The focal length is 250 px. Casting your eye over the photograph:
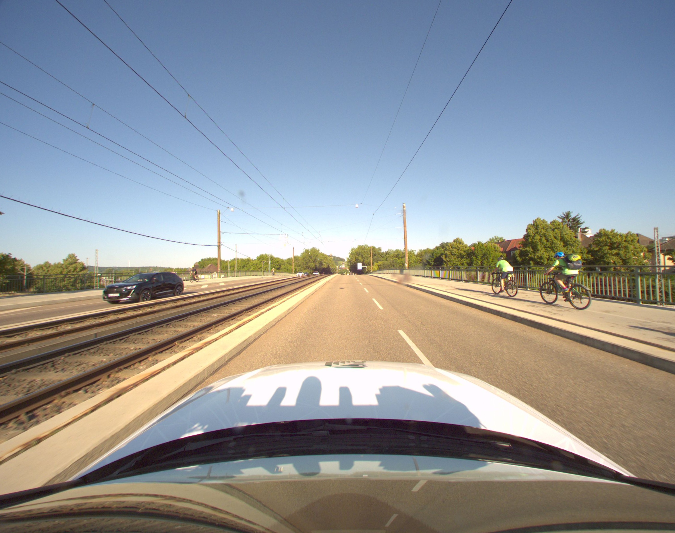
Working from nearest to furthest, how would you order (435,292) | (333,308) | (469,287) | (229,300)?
1. (333,308)
2. (229,300)
3. (435,292)
4. (469,287)

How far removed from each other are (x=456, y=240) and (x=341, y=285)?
227 ft

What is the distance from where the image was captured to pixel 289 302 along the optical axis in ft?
32.0

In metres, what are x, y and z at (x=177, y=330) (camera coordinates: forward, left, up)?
(6.18, 4.02, -1.59)

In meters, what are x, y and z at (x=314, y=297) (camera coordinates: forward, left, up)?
(12.74, 1.37, -1.60)

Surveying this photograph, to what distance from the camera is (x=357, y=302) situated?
10496mm

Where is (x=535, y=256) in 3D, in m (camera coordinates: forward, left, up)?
(56.74, -43.47, 1.96)

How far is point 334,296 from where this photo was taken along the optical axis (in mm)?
12792

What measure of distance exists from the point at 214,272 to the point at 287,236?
40.6ft

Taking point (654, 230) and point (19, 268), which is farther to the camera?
point (654, 230)

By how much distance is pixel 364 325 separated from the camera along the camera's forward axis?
255 inches

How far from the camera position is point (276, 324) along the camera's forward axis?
6.86 metres

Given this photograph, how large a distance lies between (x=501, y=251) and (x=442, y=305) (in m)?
70.6

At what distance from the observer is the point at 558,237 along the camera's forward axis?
58.1 metres

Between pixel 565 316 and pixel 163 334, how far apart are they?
9.58m

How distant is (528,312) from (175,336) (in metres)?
8.67

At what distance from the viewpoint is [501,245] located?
7904cm

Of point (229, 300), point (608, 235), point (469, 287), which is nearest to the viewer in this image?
point (229, 300)

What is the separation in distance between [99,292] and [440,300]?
2228 centimetres

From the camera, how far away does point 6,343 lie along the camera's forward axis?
5.44 metres

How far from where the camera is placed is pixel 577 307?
24.6 ft

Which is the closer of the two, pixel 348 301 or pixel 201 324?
pixel 201 324
